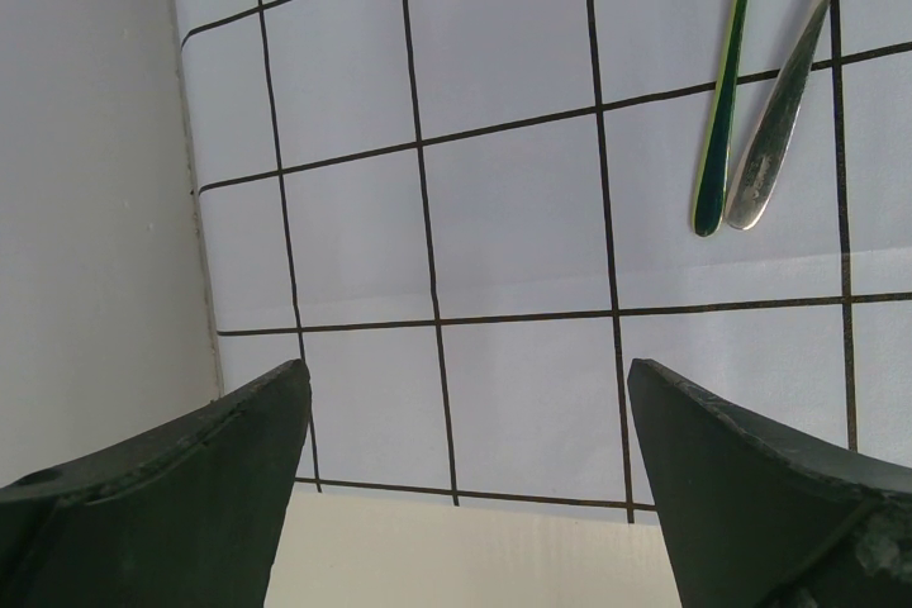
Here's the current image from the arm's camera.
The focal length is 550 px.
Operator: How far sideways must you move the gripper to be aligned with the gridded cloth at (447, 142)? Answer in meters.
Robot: Left 0.010 metres.
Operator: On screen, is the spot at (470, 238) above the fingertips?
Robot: Yes.
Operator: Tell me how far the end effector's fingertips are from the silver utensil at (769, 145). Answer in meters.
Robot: Approximately 0.141 metres.
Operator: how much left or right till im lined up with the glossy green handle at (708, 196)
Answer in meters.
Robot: Right 0.091 metres.
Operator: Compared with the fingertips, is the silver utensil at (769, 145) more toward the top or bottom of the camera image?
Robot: Top.
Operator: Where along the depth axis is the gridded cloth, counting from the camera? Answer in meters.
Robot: Approximately 0.246 metres.
